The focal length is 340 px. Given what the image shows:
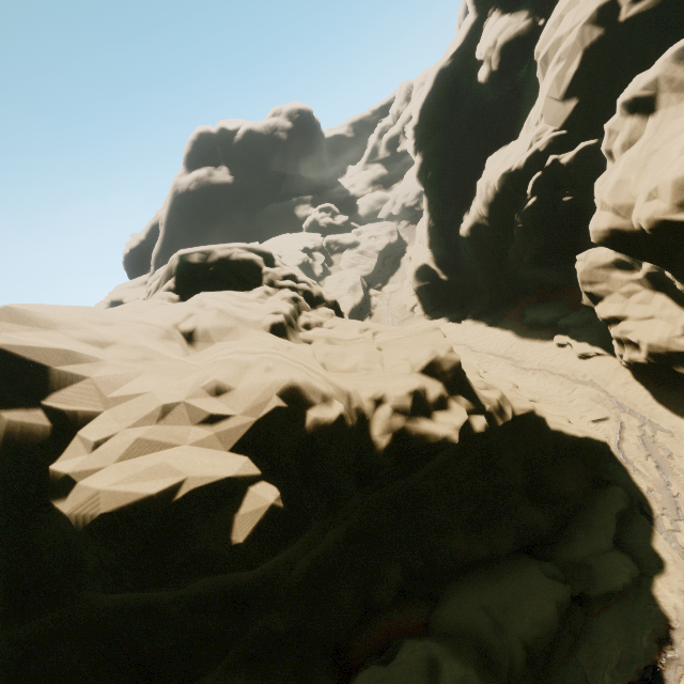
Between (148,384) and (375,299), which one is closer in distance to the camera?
(148,384)

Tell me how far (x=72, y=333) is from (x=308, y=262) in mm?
42189

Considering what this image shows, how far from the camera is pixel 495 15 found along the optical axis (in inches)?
933

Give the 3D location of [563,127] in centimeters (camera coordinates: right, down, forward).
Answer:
(1151, -1112, 1775)

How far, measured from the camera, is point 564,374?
1783 centimetres

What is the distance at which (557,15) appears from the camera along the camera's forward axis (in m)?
18.2

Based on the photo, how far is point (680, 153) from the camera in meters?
8.04

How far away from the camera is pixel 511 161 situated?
2012cm

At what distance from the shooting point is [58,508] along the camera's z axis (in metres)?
3.88

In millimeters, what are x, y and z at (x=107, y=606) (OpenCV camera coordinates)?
(-3363, 3792, 4902)

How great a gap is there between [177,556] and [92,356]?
3.33 m

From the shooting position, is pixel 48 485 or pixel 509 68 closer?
pixel 48 485

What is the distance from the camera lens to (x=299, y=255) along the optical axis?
149 feet

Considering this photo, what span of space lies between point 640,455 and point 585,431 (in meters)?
3.22

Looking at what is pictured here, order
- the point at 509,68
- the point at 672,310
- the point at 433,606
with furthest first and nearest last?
the point at 509,68
the point at 672,310
the point at 433,606

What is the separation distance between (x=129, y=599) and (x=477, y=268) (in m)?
28.4

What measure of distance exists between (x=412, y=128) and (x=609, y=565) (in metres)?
33.7

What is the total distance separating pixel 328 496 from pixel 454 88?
1284 inches

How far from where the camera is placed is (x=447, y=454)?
27.6 feet

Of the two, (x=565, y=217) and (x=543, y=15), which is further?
(x=543, y=15)

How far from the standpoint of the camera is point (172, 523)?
3893 mm

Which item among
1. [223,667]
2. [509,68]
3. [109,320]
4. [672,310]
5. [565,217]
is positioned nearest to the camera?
[109,320]

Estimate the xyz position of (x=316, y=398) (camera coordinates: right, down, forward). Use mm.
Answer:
(-415, 926, 5645)
